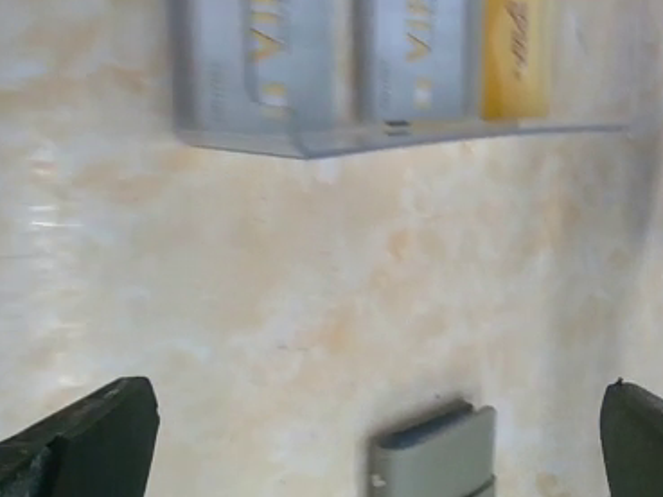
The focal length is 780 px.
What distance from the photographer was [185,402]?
275 millimetres

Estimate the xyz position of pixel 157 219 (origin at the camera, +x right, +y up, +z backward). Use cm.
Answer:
(-5.7, 0.9, -25.9)

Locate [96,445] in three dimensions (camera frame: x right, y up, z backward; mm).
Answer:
(-36, -30, -119)

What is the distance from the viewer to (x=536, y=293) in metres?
0.421

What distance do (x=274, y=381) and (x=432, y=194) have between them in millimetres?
113

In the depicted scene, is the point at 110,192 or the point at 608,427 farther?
the point at 110,192

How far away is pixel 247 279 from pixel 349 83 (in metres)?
0.085

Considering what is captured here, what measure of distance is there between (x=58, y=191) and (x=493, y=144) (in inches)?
8.47

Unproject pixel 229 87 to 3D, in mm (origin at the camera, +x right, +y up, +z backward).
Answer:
(-33, 52, -261)

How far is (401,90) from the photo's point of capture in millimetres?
324

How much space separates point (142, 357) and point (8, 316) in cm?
4.7

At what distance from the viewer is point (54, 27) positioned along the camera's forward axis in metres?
0.229

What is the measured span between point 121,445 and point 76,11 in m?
0.149

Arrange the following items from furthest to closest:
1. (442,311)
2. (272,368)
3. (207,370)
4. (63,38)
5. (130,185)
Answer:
(442,311) → (272,368) → (207,370) → (130,185) → (63,38)

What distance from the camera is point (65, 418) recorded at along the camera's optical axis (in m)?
0.120

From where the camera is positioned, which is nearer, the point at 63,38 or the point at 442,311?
the point at 63,38

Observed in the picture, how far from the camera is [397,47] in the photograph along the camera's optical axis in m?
0.316

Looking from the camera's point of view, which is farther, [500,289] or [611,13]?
[611,13]

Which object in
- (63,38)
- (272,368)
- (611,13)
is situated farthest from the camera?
(611,13)

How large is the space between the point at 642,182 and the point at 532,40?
178mm

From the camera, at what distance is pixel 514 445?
16.84 inches

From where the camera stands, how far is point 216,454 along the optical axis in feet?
0.943

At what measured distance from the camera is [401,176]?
335mm
